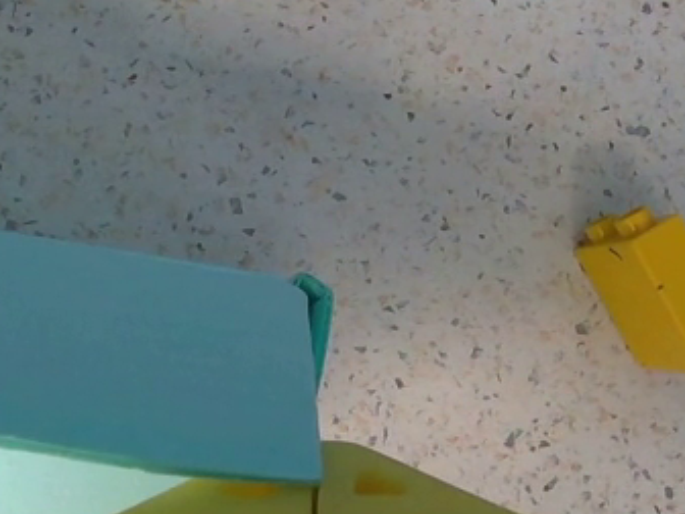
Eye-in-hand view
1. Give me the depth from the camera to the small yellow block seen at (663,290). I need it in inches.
7.9in
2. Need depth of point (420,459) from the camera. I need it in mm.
220mm
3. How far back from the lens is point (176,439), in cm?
8.4cm
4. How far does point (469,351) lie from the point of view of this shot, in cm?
22.4cm
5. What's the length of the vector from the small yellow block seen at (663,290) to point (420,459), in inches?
3.0in
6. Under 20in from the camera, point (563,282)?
yes
